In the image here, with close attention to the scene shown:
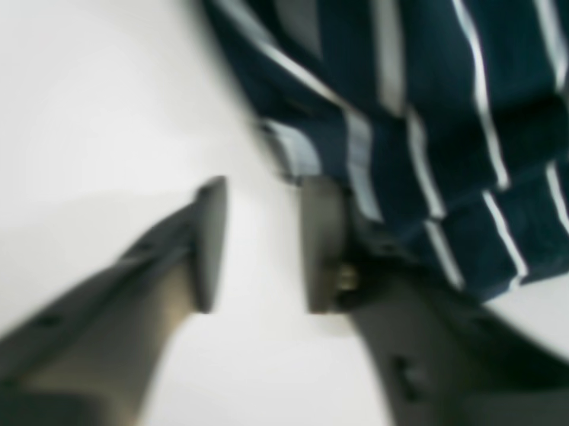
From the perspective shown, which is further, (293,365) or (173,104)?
(293,365)

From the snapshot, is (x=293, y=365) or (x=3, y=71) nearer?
(x=3, y=71)

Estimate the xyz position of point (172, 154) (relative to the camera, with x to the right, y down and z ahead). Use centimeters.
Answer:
(-5.6, -2.9, 15.9)

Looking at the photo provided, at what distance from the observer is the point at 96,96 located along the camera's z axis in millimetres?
150

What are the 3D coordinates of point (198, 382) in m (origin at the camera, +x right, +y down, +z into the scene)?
(-0.061, 0.119, 0.222)

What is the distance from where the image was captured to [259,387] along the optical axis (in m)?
0.22

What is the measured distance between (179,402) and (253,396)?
5.8cm

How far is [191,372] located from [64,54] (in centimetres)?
20.2

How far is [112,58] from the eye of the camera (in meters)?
0.14

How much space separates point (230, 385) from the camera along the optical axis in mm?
219

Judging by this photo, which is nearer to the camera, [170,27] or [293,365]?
[170,27]

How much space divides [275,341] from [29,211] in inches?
6.53

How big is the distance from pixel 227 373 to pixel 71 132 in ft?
0.57

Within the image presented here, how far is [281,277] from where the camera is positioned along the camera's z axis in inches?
7.15

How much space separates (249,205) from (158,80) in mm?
72

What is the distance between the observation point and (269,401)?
0.726ft

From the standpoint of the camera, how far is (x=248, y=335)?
201 mm

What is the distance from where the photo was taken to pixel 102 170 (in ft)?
0.55

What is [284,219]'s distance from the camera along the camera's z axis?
0.17 meters

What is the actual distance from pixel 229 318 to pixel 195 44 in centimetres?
15.1

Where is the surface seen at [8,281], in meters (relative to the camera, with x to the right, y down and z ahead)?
(-0.184, 0.046, 0.205)
